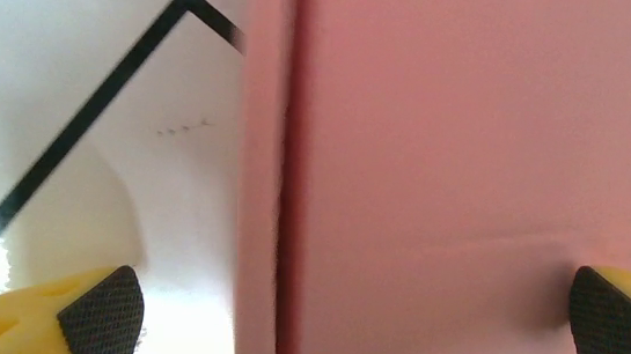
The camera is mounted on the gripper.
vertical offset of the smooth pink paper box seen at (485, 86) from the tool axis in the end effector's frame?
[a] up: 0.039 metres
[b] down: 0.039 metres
a
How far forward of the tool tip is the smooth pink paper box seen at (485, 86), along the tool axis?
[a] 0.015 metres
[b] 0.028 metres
a
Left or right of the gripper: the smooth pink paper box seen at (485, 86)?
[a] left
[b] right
b
